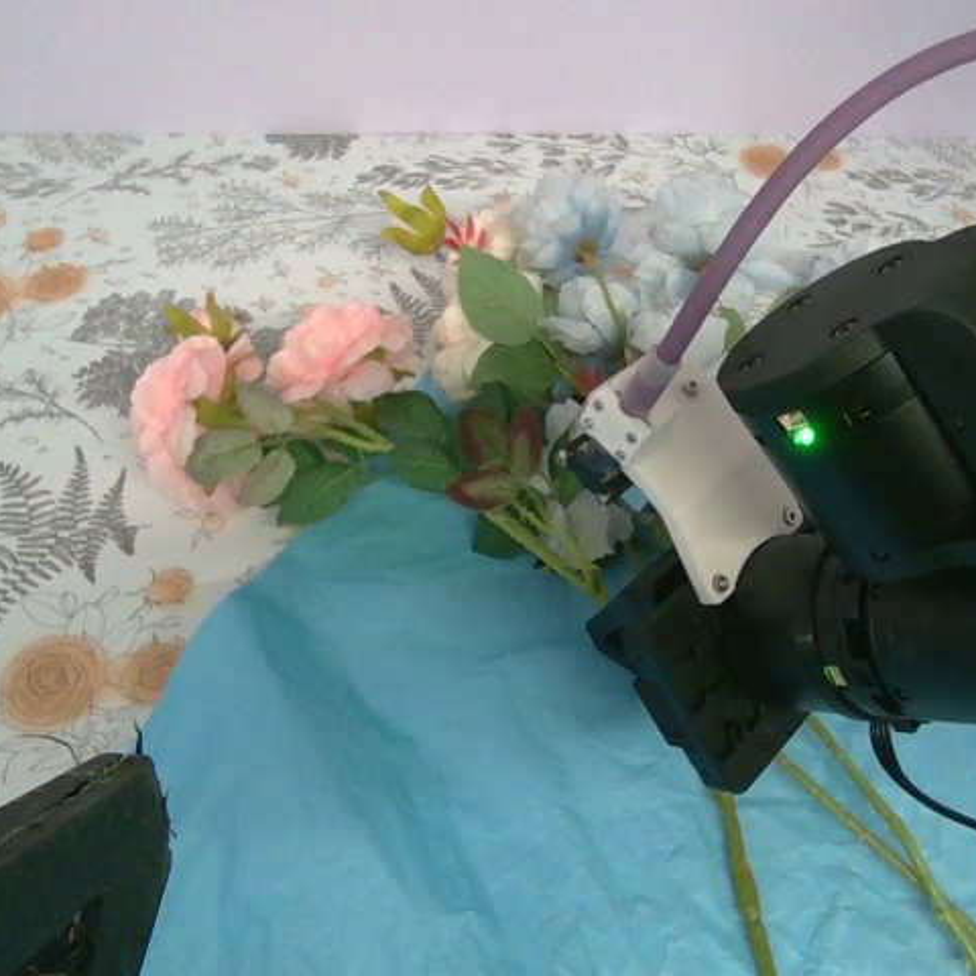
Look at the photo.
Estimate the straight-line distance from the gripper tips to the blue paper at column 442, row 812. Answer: Approximately 26.1 cm.
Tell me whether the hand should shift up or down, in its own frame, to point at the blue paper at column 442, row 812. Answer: Down.
